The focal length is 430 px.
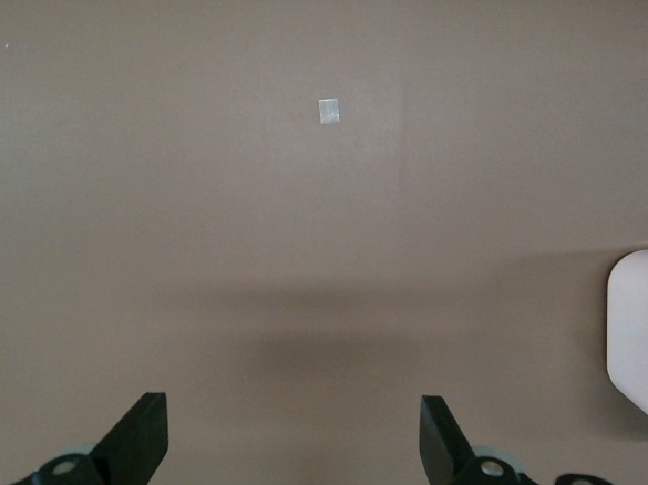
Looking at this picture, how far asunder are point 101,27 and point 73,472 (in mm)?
585

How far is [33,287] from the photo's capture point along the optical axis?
0.581 m

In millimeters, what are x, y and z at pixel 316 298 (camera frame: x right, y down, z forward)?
(-10, 74, 570)

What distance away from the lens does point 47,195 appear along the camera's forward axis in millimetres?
564

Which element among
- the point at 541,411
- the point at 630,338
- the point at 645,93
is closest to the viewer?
the point at 630,338

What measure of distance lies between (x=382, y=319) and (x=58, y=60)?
0.535 metres

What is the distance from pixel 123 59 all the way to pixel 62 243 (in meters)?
0.255

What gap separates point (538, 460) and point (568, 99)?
1.583 feet

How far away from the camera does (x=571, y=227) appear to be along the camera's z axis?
1.798 feet

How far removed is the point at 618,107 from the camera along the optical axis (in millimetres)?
528

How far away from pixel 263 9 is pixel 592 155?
0.449 metres

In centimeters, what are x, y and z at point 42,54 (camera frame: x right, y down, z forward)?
(-35.9, -23.9, 54.1)

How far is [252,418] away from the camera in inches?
23.39

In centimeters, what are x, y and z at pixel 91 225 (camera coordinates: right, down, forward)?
(-31.0, -2.3, 56.7)

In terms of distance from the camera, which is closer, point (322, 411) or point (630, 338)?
point (630, 338)

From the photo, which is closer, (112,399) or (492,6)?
(492,6)

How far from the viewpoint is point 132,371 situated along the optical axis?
0.592 meters

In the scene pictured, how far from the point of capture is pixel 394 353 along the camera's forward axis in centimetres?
57.6

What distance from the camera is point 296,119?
0.542 m

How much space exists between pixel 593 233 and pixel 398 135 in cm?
28.0

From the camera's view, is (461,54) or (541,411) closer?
(461,54)

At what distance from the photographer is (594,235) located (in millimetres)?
548

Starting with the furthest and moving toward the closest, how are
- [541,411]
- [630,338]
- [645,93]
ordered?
1. [541,411]
2. [645,93]
3. [630,338]
